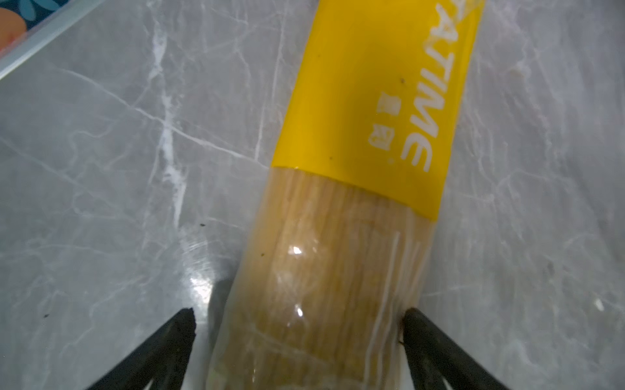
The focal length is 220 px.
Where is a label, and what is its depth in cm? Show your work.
Position in the image: (369, 121)
Opposite edges: (298, 75), (458, 110)
Size in pixels = √((458 - 298)² + (110 - 75)²) = 164 px
True size ≈ 7.1 cm
Depth = focal length × true size / size in pixels = 220 × 7.1 / 164 = 9.5 cm
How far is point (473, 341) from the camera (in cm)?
11.1
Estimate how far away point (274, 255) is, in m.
0.09
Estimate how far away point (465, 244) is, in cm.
11.5
